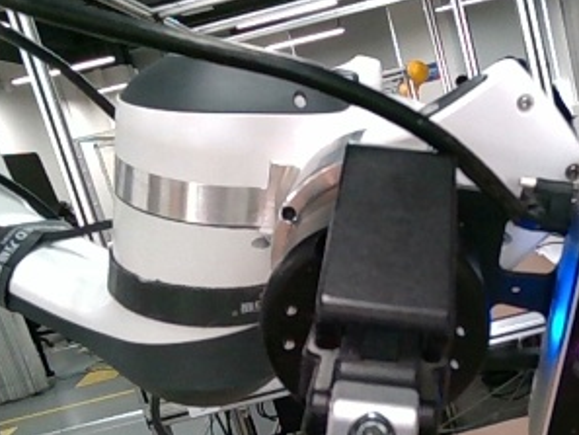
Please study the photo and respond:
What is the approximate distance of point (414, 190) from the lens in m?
0.174

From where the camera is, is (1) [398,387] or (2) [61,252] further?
(2) [61,252]

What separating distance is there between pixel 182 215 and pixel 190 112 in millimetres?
36

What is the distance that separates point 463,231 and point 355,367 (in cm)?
7.7

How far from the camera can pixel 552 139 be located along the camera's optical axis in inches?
8.51

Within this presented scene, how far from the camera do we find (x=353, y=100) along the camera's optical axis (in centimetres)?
20.0

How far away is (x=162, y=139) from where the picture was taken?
0.261 metres

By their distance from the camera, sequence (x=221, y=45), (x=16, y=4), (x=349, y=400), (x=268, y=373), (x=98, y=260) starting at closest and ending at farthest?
(x=349, y=400)
(x=221, y=45)
(x=16, y=4)
(x=268, y=373)
(x=98, y=260)

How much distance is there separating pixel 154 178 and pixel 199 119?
0.094ft

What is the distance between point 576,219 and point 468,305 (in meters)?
0.036

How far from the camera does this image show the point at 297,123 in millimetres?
245

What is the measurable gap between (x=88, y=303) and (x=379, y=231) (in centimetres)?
18.6

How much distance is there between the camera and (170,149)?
0.853 feet

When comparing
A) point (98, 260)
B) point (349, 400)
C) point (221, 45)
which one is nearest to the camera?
point (349, 400)

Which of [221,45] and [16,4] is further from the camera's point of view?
[16,4]

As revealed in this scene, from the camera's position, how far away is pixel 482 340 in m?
0.199

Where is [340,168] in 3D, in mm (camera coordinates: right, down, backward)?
(14, -13, -202)

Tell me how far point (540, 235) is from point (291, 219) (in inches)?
2.76

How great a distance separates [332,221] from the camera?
0.170 m

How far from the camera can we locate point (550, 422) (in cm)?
20.4

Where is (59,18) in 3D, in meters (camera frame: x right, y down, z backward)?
(-0.060, -0.052, -0.221)

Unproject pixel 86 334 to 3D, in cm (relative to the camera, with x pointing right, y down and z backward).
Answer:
(-8.1, 4.8, -32.0)

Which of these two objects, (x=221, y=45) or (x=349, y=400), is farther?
(x=221, y=45)
